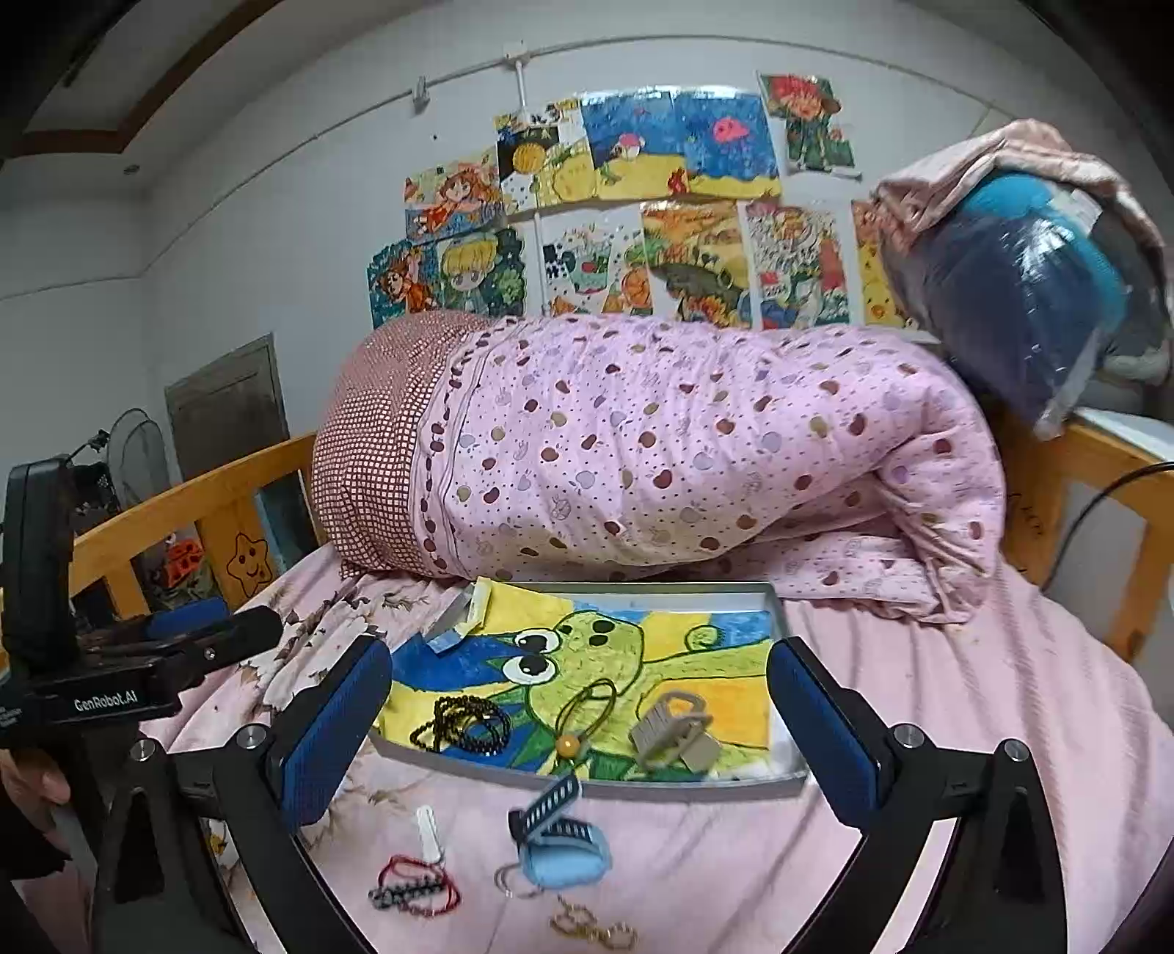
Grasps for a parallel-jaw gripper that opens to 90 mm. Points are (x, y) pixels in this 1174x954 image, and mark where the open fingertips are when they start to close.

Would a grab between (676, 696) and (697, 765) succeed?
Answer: Yes

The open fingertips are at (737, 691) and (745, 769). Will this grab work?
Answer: No

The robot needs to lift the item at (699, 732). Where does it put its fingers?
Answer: [[622, 718], [734, 745]]

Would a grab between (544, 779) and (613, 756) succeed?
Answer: No

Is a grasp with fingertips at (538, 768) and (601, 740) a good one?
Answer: Yes

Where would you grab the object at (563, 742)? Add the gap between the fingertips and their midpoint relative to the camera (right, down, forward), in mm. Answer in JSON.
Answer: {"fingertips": [[558, 735], [586, 771]], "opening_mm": 46, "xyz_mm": [-7, 186, 313]}

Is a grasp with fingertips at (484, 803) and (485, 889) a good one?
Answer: No

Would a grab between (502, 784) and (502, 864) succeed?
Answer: No

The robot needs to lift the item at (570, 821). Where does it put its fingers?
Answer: [[503, 826], [612, 813]]

